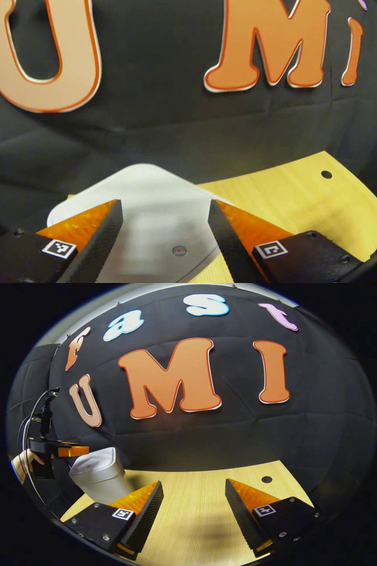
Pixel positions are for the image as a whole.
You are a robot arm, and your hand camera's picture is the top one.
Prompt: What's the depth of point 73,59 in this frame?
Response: The camera is 22.0 cm from point 73,59.

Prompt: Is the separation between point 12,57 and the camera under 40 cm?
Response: yes

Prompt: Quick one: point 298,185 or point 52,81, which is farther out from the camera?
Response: Probably point 298,185.

